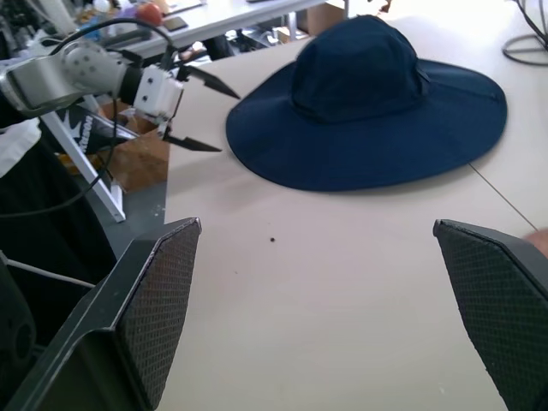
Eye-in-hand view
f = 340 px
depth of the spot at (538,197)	36.2 centimeters
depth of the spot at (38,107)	40.9 centimeters
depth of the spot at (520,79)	53.9 centimeters
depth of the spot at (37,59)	38.5 centimeters
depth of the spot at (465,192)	38.4 centimeters
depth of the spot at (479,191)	38.1 centimeters
